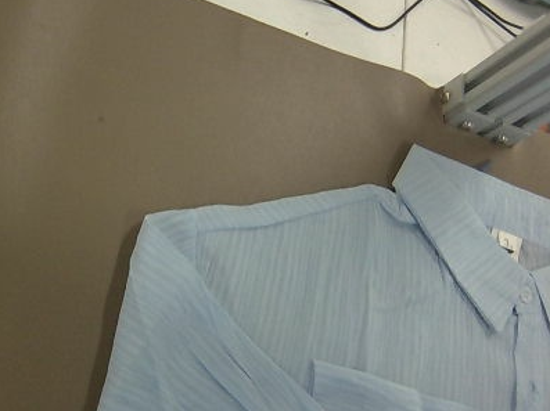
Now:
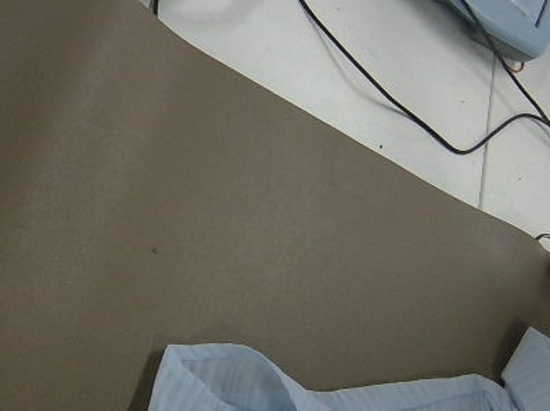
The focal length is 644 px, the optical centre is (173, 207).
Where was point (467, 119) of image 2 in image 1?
[385, 0]
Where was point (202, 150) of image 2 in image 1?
[130, 43]
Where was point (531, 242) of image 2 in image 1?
[417, 82]
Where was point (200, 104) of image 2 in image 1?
[124, 9]
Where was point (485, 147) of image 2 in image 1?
[404, 21]
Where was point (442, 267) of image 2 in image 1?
[337, 109]
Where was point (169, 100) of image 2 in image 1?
[99, 9]
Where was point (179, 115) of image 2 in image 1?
[108, 19]
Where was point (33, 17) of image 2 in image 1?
out of view
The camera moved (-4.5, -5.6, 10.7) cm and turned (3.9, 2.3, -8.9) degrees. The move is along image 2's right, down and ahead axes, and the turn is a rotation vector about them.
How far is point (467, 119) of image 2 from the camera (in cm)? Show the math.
Same point in image 1: (385, 0)
Lens distortion: small
Without the rotation = (385, 0) rotated by (-3.9, -2.3, 8.9) degrees = (378, 82)
Parallax in x = 378 - 467 = -89 px
Pixels from centre = 378 - 173 = 205 px
Depth = (focal length * move right - pixels from centre * move ahead) / parallax = (644 * (-4.5) - 205 * 10.7) / (-89) = (-2898 - 2193.5) / (-89) = -5091.5 / (-89) = 57.2 cm
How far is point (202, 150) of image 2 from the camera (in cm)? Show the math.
Same point in image 1: (130, 43)
Lens distortion: small
Without the rotation = (130, 43) rotated by (-3.9, -2.3, 8.9) degrees = (127, 82)
Parallax in x = 127 - 202 = -75 px
Pixels from centre = 127 - 173 = -46 px
Depth = (focal length * move right - pixels from centre * move ahead) / parallax = (644 * (-4.5) - (-46) * 10.7) / (-75) = (-2898 - (-492.2)) / (-75) = -2405.8 / (-75) = 32.1 cm
